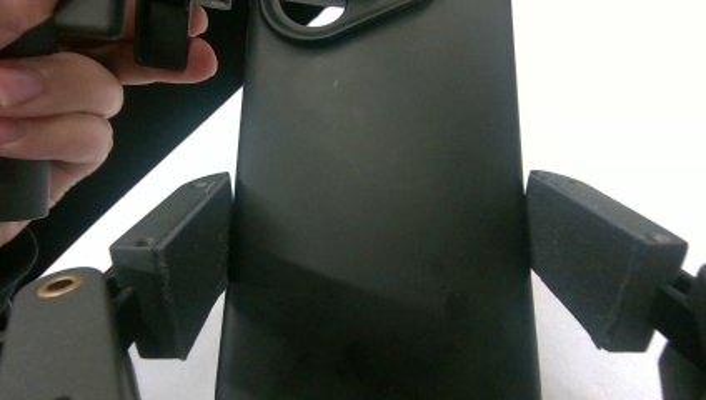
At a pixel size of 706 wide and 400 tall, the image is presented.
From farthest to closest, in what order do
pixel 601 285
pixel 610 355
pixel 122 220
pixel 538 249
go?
pixel 122 220 > pixel 610 355 > pixel 538 249 > pixel 601 285

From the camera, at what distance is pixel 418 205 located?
9.5 cm

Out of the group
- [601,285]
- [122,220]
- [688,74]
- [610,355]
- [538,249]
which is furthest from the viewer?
[122,220]

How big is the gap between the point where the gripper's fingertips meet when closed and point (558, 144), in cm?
14.8

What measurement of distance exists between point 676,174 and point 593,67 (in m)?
0.098

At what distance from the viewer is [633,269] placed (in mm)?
67

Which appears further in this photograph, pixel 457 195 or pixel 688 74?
pixel 688 74

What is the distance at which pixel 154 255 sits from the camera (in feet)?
0.219

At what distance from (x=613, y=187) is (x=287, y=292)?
0.168 metres

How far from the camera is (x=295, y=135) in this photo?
0.330ft

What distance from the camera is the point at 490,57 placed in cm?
10.2

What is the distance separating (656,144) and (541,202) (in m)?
0.141

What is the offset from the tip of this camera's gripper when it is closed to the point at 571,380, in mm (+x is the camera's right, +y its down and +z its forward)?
(73, 61, 22)

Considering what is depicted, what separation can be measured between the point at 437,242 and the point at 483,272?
0.046ft

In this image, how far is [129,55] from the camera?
0.417 ft

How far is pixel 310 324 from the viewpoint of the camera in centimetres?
9.2

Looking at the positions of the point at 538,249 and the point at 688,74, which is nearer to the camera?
the point at 538,249

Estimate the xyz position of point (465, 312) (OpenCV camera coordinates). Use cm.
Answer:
(2.8, 2.8, 9.0)

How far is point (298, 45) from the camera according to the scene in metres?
0.105

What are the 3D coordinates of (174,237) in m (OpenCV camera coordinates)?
(-0.035, 0.007, 0.071)

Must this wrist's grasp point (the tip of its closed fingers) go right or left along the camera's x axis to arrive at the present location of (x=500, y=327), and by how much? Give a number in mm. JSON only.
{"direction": "right", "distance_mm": 28}

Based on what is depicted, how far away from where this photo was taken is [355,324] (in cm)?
9.1

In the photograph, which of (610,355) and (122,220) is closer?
(610,355)

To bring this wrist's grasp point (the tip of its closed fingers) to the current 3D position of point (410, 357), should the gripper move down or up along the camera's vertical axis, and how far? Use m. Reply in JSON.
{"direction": "down", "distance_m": 0.032}

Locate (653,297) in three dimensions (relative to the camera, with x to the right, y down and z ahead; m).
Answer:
(0.057, 0.019, 0.068)

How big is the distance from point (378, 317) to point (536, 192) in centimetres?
5.2
